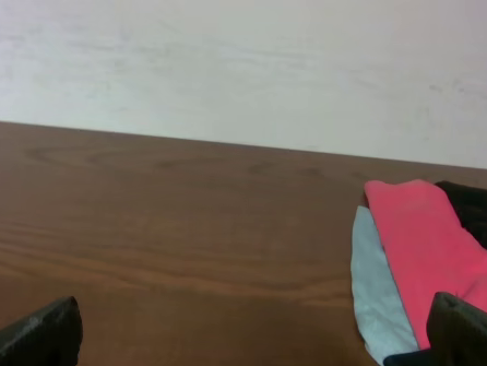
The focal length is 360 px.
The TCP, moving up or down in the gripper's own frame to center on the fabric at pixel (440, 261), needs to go 14.2 centimetres down.
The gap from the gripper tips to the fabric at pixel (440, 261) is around 33.3 centimetres.
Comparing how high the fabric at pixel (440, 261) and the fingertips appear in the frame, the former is higher.
